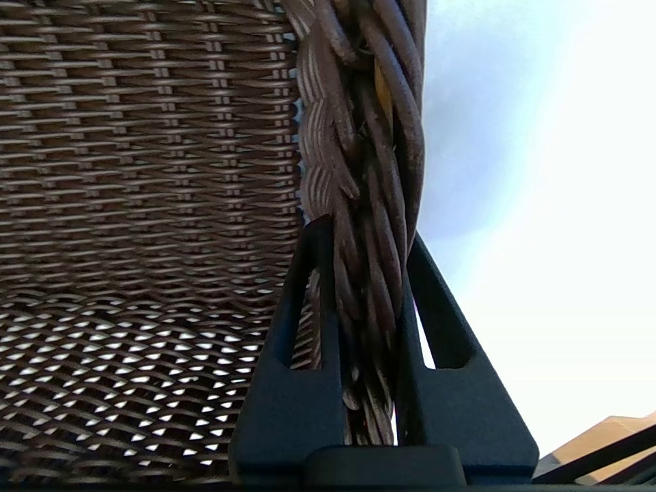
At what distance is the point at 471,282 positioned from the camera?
0.694 ft

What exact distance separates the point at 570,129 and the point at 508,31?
0.151 ft

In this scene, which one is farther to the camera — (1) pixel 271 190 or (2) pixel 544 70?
(1) pixel 271 190

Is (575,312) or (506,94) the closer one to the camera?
(506,94)

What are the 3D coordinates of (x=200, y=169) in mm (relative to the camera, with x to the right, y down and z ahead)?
(-60, -36, 206)

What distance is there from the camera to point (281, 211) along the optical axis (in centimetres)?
21.4

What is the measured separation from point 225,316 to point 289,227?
0.203 ft

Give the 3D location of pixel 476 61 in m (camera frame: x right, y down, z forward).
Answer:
(0.057, -0.072, 0.173)

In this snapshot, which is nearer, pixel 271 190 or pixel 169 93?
pixel 169 93

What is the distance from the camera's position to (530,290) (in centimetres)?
20.9

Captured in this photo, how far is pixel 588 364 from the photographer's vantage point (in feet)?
0.726

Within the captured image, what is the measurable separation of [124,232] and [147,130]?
0.054m

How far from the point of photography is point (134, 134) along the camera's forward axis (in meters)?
0.197

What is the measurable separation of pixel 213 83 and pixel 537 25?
0.425ft

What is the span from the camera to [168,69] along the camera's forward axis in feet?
0.610

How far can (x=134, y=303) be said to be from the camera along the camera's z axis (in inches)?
9.23

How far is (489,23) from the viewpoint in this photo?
167 mm

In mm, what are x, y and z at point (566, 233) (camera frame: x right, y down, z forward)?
(105, -6, 196)

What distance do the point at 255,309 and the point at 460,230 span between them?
11.2cm

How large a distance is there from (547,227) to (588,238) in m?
0.019

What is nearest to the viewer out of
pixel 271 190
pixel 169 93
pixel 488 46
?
pixel 488 46

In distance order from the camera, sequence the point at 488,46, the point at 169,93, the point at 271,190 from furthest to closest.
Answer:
the point at 271,190, the point at 169,93, the point at 488,46

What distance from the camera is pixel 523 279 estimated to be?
208 mm
